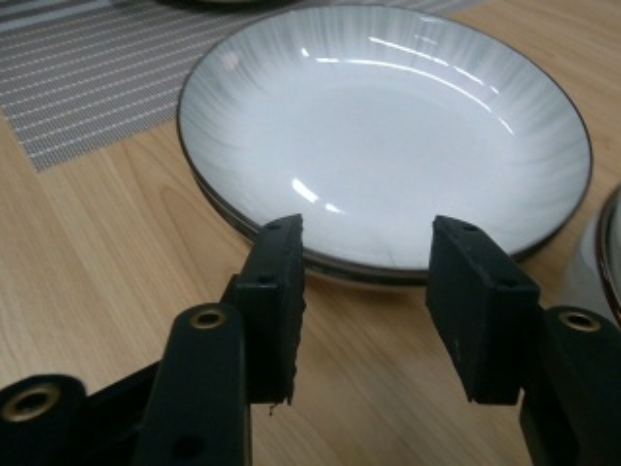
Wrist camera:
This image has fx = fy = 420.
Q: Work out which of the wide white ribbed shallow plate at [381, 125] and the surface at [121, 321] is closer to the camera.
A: surface at [121, 321]
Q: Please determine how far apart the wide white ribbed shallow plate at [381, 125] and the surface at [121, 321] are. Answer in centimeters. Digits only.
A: 16
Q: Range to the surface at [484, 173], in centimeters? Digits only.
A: 20
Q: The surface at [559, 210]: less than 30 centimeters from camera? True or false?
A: True
